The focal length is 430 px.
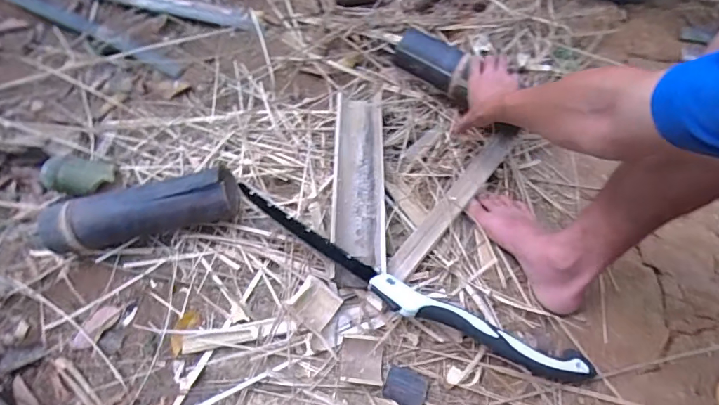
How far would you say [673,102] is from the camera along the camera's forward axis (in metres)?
0.311

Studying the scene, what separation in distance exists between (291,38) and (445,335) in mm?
754

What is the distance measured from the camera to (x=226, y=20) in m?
1.091

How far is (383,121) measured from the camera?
0.857 m

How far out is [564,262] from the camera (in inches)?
24.06

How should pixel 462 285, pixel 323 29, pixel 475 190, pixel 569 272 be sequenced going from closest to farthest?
pixel 569 272 < pixel 462 285 < pixel 475 190 < pixel 323 29

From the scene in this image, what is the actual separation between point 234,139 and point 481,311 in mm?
554

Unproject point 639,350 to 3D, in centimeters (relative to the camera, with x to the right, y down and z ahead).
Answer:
(41.5, 21.9, 64.0)

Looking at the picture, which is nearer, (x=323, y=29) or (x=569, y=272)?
(x=569, y=272)

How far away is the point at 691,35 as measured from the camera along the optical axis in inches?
37.18

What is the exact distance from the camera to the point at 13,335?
2.329 feet

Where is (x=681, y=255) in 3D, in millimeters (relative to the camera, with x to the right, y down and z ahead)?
(521, 86, 699)

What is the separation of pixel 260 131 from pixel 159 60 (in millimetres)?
371

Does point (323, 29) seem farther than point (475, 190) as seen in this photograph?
Yes

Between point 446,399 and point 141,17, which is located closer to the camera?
point 446,399

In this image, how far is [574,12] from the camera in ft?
3.149

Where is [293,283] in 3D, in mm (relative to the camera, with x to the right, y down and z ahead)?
(-106, 130, 699)

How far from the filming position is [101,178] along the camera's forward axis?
77.9 cm

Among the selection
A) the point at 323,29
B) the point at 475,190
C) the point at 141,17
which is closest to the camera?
the point at 475,190

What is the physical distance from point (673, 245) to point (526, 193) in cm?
24.0

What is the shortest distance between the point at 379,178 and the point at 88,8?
100.0cm

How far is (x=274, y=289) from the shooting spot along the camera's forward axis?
0.706 metres

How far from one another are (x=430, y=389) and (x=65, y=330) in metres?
0.590
